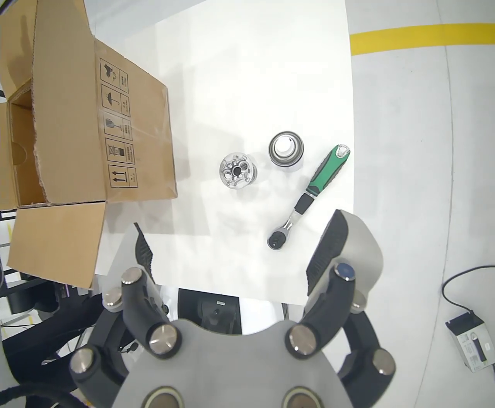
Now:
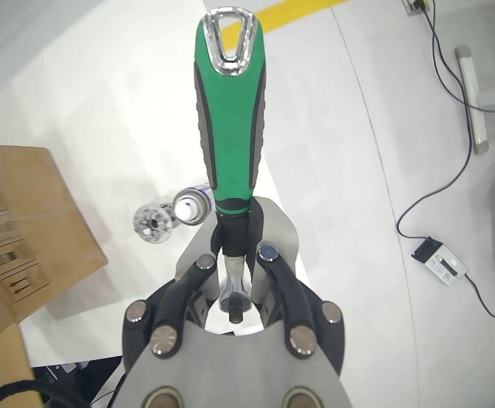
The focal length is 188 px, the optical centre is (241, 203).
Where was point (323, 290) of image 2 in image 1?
hidden
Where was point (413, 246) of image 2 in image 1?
[451, 314]
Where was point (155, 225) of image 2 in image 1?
[237, 173]
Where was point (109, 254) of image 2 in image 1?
[180, 190]
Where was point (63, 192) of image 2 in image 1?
[167, 125]
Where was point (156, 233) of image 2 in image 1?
[236, 179]
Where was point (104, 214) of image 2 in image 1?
[191, 155]
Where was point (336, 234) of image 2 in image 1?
hidden
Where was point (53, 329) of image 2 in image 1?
[104, 239]
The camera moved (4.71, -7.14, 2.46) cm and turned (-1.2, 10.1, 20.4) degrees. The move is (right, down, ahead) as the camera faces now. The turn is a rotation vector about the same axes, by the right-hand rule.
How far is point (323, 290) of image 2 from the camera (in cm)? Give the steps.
In image 1: hidden, so can't triangulate
Estimated depth ≈ 95.3 cm
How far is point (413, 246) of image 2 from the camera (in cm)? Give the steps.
In image 1: (451, 314)
Lens distortion: too large to triangulate
Estimated depth ≈ 85.1 cm
